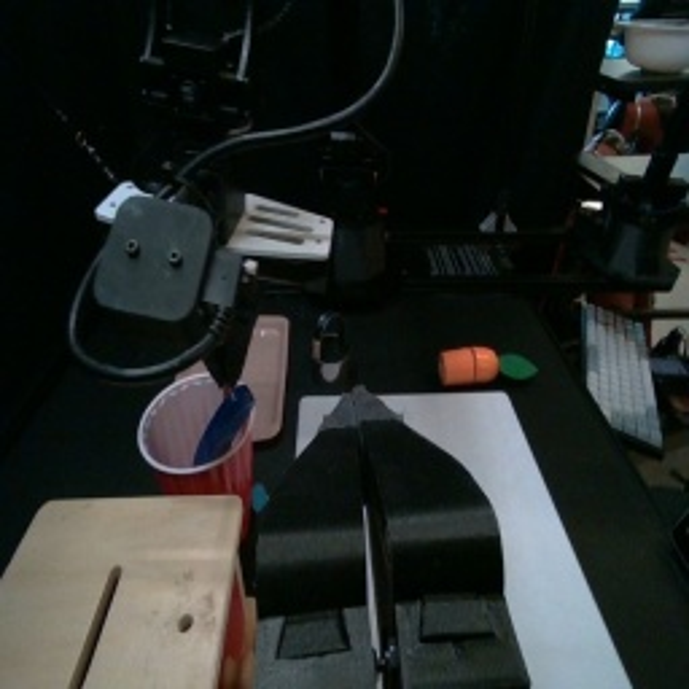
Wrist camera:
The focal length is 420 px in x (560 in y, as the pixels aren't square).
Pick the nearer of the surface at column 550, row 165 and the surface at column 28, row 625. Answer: Weighing the surface at column 550, row 165 against the surface at column 28, row 625 for camera distance, the nearer is the surface at column 28, row 625.
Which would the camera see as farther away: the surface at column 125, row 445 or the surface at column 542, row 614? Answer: For the surface at column 125, row 445 versus the surface at column 542, row 614, the deeper object is the surface at column 125, row 445.
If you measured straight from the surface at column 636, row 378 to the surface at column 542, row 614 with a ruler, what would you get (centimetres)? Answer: The actual distance between the surface at column 636, row 378 and the surface at column 542, row 614 is close to 49.4 centimeters.
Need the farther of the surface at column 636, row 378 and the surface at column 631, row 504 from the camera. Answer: Of the surface at column 636, row 378 and the surface at column 631, row 504, the camera is farther from the surface at column 636, row 378.
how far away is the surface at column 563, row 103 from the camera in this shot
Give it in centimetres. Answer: Measured from the camera, the surface at column 563, row 103 is 84.8 centimeters away.
